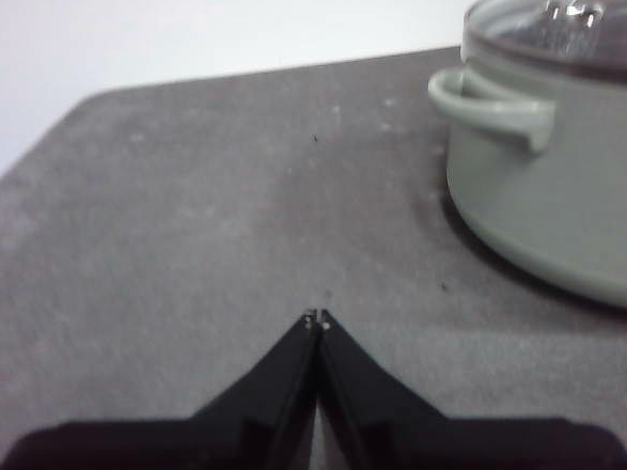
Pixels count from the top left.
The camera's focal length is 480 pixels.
> Depth-wise, the point at x=288, y=395 or the point at x=10, y=199: which comes first?
The point at x=288, y=395.
> Find the distance between the point at x=12, y=19 and the camera.
0.684 meters.
> From where this photo was taken, how far away is the point at x=203, y=302?
0.319 meters.
> From this vantage point, how far off is the point at x=341, y=35?
0.739 meters.
> how far away is the point at x=618, y=240 from the camera in this shot
0.229 meters.
> What is the true 3D distance from the point at x=288, y=395 to the point at x=203, y=302?
0.243 meters.
> how far between the point at x=529, y=212 and the point at x=12, y=19
0.746 meters.
